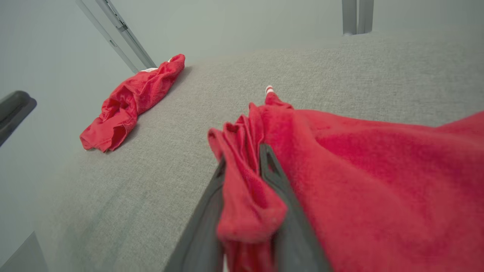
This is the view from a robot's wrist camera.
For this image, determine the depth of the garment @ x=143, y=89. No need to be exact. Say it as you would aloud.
three hundred forty-nine millimetres
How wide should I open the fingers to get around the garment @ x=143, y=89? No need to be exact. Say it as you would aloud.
sixty-six millimetres
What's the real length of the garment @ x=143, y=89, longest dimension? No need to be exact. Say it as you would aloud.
two hundred thirty-five millimetres
